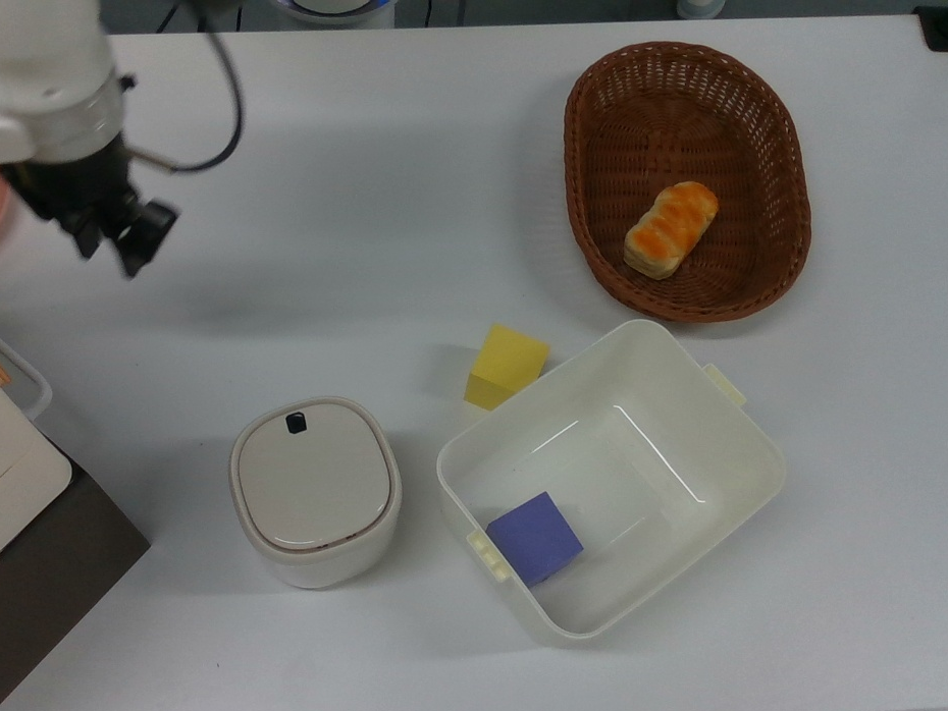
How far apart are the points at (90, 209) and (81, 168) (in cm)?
6.3
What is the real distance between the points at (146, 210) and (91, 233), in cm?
11.0
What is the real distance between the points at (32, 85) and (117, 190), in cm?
12.7
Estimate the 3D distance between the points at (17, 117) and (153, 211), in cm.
13.8
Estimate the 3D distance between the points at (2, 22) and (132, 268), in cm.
28.8
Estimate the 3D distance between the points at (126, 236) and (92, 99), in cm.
17.8
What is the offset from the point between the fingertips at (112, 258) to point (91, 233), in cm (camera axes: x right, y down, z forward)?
-1.4, -1.9, -1.1
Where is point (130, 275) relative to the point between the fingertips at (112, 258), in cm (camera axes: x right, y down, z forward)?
1.8, 1.5, -1.0
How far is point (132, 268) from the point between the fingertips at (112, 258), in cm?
2.8
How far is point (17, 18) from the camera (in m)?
0.465
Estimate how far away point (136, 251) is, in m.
0.692
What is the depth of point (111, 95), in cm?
55.7
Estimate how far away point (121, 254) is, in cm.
70.6
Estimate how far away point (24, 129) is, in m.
0.540
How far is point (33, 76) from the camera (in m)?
0.506
